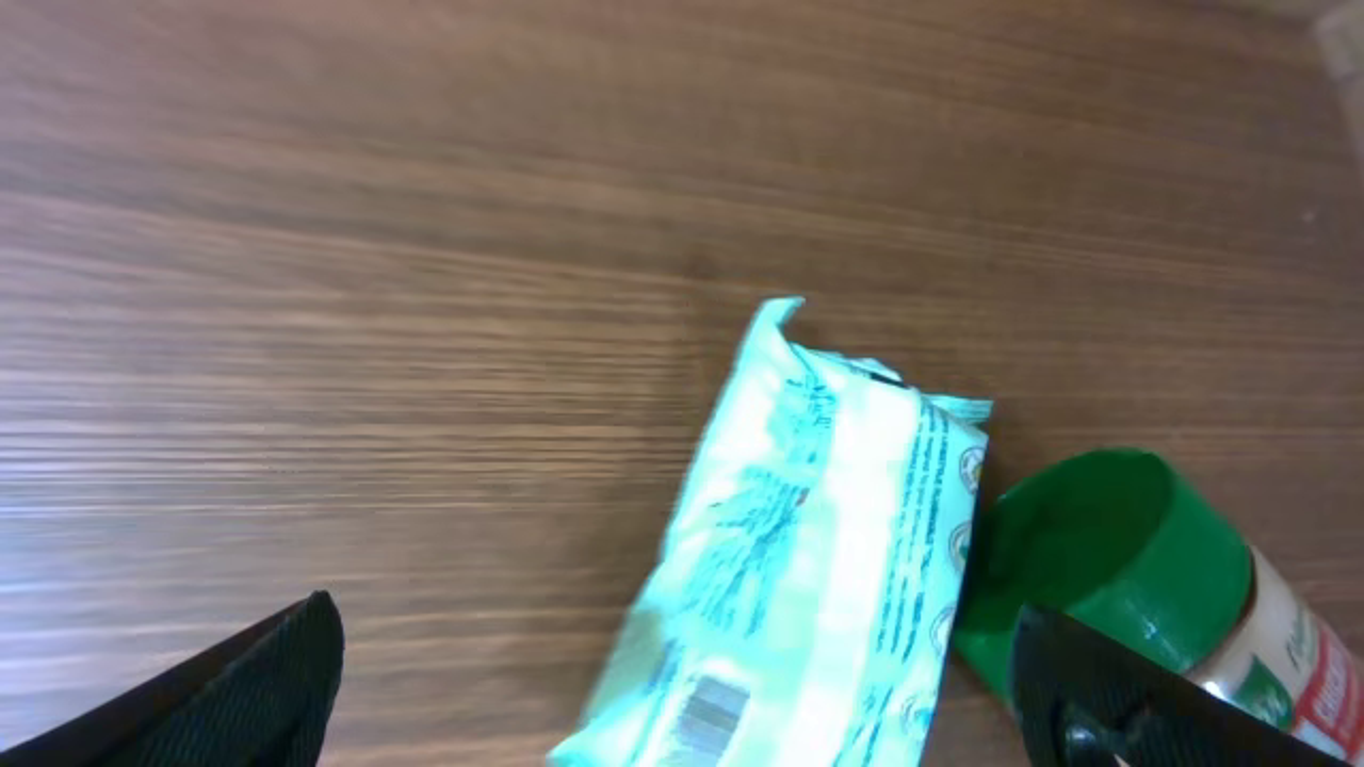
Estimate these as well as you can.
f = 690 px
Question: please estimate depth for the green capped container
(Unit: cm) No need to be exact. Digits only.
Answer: 15

